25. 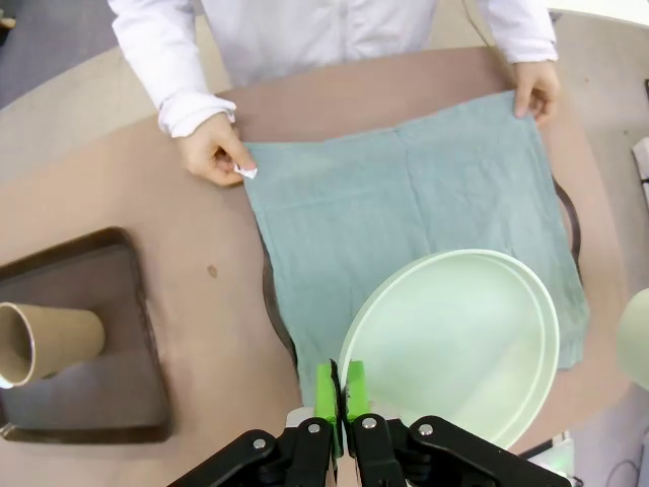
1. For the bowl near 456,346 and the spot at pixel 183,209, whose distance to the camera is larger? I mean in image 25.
The spot at pixel 183,209.
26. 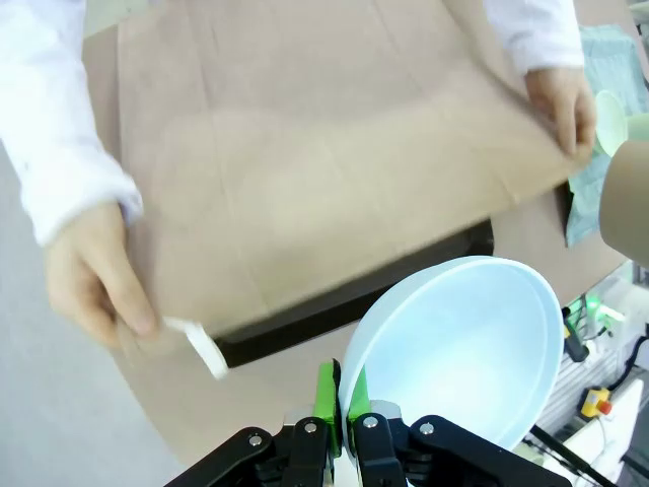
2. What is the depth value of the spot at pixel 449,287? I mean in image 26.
About 144 millimetres.
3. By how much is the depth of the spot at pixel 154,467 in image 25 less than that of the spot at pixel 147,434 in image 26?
868 millimetres.
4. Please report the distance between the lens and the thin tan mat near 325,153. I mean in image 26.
About 377 millimetres.
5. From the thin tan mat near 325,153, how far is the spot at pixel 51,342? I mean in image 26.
About 1318 millimetres.
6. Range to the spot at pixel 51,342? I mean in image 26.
About 1095 millimetres.
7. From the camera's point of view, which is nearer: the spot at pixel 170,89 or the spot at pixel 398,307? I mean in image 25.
The spot at pixel 398,307.
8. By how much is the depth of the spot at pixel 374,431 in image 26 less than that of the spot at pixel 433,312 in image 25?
75 millimetres.
